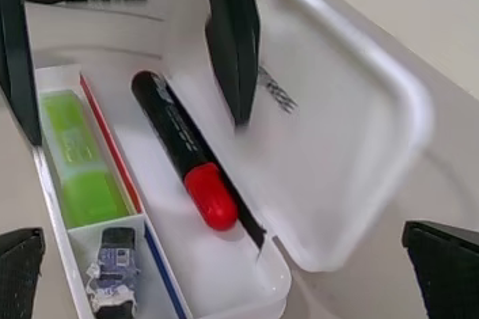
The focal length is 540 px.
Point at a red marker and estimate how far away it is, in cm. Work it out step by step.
Pixel: (196, 167)
Edges: (170, 158), (201, 141)
Size in pixels = sqrt((201 - 170)^2 + (158 - 141)^2) = 35 px
Real size ≈ 1.4 cm
Depth = focal length * real size / size in pixels = 540 * 1.4 / 35 = 21.6 cm
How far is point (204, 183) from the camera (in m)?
0.201
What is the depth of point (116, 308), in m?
0.163
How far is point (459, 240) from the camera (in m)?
0.082
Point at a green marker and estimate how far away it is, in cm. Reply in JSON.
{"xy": [69, 149], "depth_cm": 20.3}
